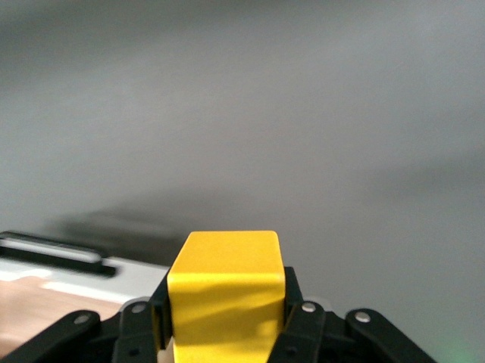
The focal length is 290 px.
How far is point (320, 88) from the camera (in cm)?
43.8
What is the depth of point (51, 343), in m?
0.094
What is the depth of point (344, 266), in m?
0.519
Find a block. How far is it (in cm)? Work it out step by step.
Location: (226, 279)
Opposite edges: (169, 296), (283, 296)
Apparent size = 283 - 169 = 114 px
Physical size ≈ 4.6 cm
Depth = focal length × physical size / apparent size = 290 × 4.6 / 114 = 11.7 cm
